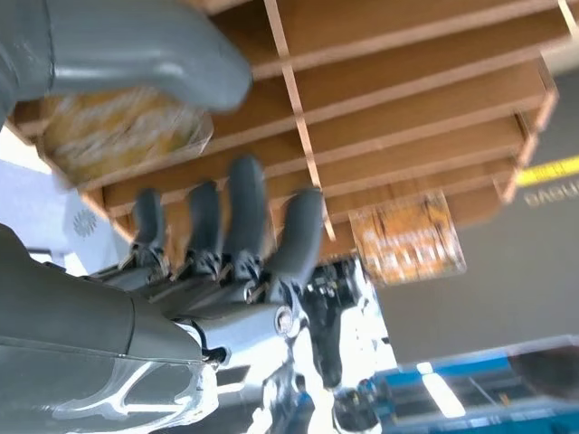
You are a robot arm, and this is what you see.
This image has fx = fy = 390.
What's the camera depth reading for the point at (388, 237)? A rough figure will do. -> 0.24 meters.
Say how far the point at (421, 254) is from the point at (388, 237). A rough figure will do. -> 0.02 meters.
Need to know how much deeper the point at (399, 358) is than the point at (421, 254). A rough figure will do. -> 0.10 meters.
